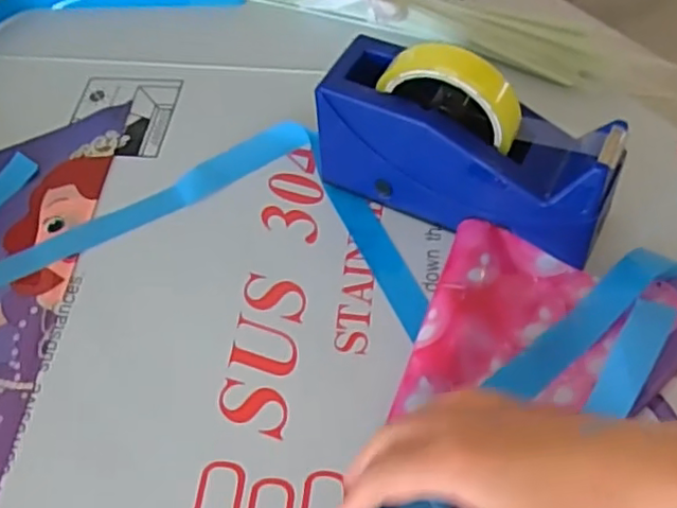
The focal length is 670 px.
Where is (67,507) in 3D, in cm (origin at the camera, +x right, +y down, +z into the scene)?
(-17.7, 16.6, 43.9)

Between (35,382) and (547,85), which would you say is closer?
(35,382)

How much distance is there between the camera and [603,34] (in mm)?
571

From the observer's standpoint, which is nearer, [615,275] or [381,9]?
[615,275]

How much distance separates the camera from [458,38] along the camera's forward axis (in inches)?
23.29

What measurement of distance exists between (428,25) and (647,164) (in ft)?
0.743

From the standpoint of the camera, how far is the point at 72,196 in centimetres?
54.9

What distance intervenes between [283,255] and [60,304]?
16.5 cm

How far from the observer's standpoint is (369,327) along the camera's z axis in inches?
18.05

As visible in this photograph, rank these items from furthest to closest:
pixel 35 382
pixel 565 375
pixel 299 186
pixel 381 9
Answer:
pixel 381 9, pixel 299 186, pixel 35 382, pixel 565 375

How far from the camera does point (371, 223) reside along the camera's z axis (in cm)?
50.8

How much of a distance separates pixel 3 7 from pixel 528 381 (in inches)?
24.26

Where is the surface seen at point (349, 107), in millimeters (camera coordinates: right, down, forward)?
(7, -98, 451)

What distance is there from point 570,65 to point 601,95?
0.129 ft

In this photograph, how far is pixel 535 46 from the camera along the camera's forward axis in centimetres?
57.4

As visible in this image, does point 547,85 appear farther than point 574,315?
Yes

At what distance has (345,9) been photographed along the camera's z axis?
2.086 feet

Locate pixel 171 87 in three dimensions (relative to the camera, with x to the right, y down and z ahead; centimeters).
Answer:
(-15.2, -15.1, 61.5)

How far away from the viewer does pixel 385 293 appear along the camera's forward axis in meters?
0.471

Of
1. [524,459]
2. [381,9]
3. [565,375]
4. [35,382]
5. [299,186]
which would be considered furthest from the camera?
[381,9]

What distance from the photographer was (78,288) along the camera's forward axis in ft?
1.637

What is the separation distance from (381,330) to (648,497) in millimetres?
240

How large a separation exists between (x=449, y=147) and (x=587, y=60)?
0.671 ft
